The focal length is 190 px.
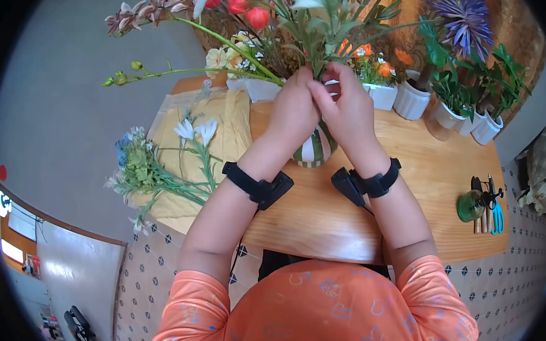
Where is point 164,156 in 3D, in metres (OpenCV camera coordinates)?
(-0.360, -0.044, 0.556)

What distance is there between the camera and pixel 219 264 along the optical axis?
25.2 cm

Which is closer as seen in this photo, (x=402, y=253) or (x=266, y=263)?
(x=402, y=253)

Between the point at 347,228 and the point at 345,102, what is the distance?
0.280 metres

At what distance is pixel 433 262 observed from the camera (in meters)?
0.178

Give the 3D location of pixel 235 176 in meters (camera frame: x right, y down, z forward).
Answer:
(-0.051, 0.009, 0.262)

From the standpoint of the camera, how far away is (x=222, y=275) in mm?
252

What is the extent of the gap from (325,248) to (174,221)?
362 mm

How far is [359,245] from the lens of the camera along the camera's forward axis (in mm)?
357

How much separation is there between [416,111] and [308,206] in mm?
404

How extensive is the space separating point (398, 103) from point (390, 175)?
0.327m

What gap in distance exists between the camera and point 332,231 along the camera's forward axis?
0.381m

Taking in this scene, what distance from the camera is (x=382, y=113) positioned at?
47.5cm

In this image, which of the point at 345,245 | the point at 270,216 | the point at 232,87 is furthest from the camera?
the point at 232,87

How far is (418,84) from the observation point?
0.359 meters

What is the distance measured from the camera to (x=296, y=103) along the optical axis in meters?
0.231

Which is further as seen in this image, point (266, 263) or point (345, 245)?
point (266, 263)

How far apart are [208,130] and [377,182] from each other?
437 millimetres

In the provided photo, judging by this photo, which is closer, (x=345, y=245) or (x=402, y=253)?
(x=402, y=253)

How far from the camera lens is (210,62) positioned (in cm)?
42.7

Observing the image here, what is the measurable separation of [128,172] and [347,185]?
0.649 metres

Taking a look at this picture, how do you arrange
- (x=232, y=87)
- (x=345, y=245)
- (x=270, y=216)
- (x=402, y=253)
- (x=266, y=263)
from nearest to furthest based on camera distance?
(x=402, y=253) → (x=345, y=245) → (x=270, y=216) → (x=232, y=87) → (x=266, y=263)

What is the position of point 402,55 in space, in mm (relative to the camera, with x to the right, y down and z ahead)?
(307, -275, 315)
